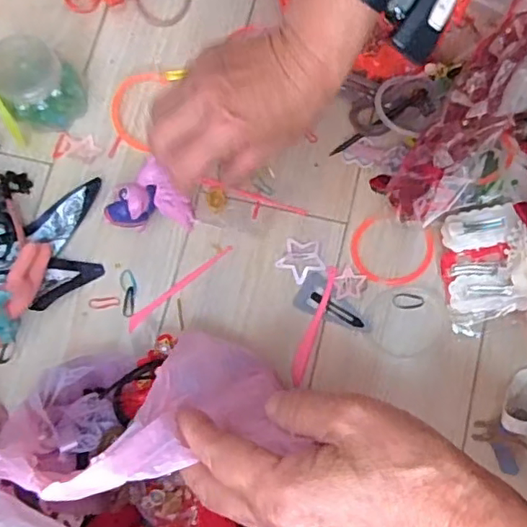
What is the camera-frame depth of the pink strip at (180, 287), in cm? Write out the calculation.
Edge pixels: (128, 327), (227, 246)
True size across the view ≈ 10.7 cm
Apparent size = √((227 − 128)² + (327 − 246)²) = 128 px
Focal length ≈ 580 px
Distance from the camera = focal length × true size ÷ apparent size = 580 × 10.7 ÷ 128 = 48.5 cm
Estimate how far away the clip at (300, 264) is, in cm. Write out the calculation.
Edge pixels: (275, 264), (325, 264)
True size across the view ≈ 4.3 cm
Apparent size = 325 − 275 = 50 px
Distance from the camera = focal length × true size ÷ apparent size = 580 × 4.3 ÷ 50 = 49.9 cm
